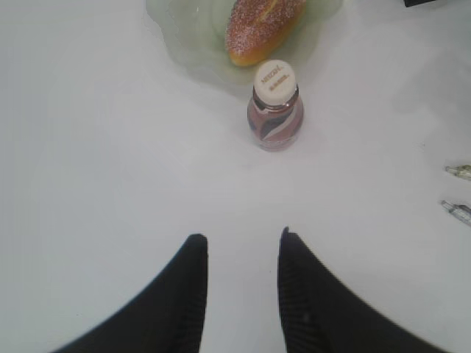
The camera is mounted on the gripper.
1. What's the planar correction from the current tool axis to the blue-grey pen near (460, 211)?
right by 239 mm, then down by 117 mm
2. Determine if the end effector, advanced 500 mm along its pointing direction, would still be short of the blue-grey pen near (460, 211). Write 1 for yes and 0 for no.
0
